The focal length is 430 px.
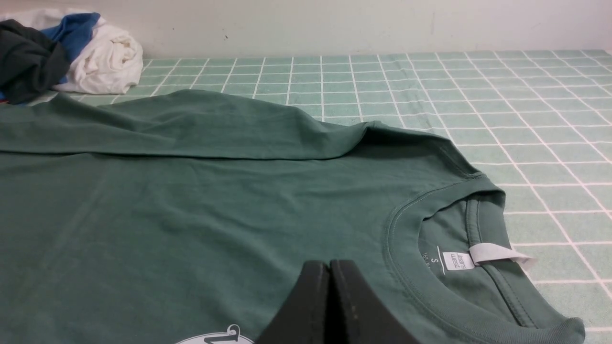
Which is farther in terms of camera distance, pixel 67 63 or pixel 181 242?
pixel 67 63

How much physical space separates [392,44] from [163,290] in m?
0.586

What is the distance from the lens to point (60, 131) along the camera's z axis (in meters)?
0.501

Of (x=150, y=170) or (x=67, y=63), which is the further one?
(x=67, y=63)

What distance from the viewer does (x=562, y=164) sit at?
44.4cm

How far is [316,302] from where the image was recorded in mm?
90

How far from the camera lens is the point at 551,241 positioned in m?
0.349

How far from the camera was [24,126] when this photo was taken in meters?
0.513

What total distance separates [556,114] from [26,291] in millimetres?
581

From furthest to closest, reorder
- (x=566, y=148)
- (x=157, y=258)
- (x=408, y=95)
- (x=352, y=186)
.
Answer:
1. (x=408, y=95)
2. (x=566, y=148)
3. (x=352, y=186)
4. (x=157, y=258)

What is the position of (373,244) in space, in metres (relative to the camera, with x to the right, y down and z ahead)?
(0.047, 0.052, 0.346)

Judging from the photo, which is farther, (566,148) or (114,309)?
(566,148)

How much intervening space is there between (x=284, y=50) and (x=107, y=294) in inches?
21.58

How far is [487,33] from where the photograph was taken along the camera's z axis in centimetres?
73.5

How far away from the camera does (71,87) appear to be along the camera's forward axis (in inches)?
24.85

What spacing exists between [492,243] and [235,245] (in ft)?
0.666

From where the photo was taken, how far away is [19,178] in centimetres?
43.1

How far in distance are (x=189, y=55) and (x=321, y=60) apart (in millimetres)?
232

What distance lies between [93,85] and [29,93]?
8.1 centimetres

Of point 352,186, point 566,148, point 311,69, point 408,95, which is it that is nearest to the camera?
point 352,186

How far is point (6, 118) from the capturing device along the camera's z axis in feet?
1.758

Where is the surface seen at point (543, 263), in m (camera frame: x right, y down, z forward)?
(0.172, 0.063, 0.329)

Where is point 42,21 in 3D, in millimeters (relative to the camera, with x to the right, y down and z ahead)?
(-443, -258, 706)
